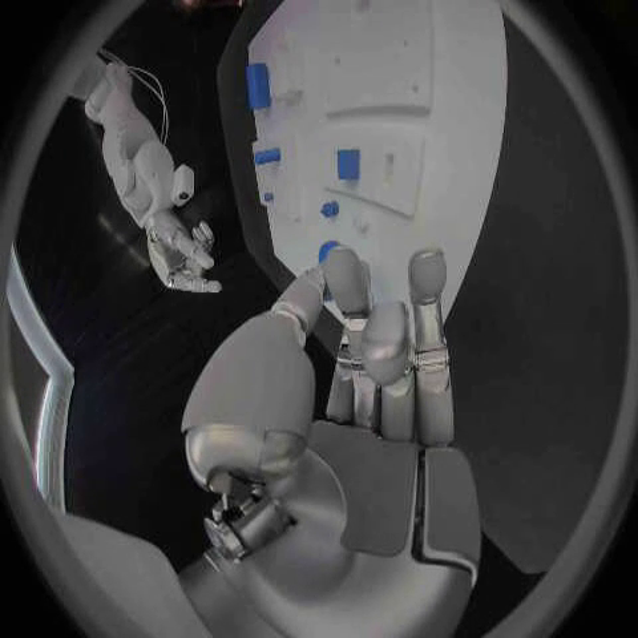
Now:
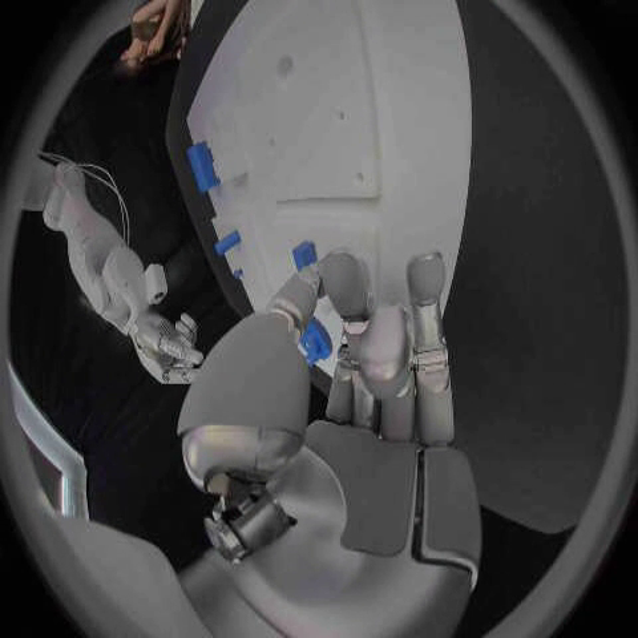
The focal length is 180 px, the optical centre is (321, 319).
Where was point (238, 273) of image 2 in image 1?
[268, 196]
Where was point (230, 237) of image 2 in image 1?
[270, 152]
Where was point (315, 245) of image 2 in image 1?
[360, 152]
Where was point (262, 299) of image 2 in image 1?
[286, 229]
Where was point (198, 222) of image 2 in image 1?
[234, 155]
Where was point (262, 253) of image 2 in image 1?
[299, 173]
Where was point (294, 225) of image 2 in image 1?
[342, 134]
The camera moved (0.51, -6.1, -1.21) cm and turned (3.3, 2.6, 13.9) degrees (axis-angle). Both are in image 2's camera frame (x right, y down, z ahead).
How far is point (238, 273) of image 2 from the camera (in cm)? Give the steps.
In image 1: (268, 196)
Lens distortion: too large to triangulate
Depth by eye ≈ 29.1 cm
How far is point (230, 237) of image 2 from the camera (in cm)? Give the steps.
In image 1: (270, 152)
Lens distortion: too large to triangulate
Depth by eye ≈ 22.0 cm
